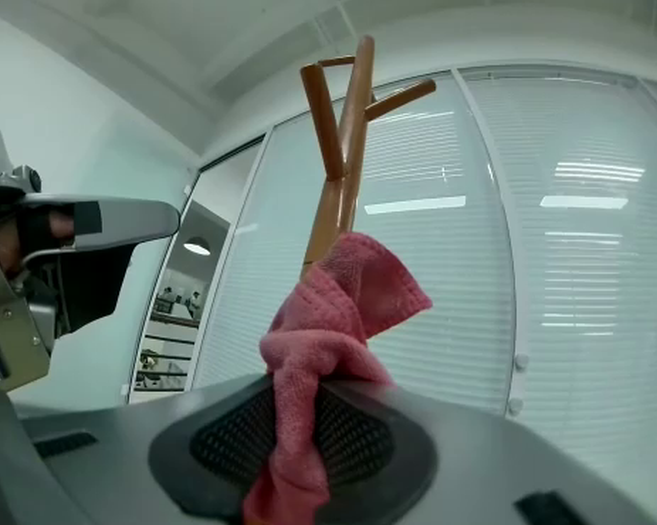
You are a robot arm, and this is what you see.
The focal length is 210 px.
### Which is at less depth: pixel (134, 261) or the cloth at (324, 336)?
The cloth at (324, 336) sits closer.

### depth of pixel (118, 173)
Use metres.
0.954 metres, roughly.

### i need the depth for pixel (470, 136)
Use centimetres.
Roughly 58.4 centimetres from the viewpoint.

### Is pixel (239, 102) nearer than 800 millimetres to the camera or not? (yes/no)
no

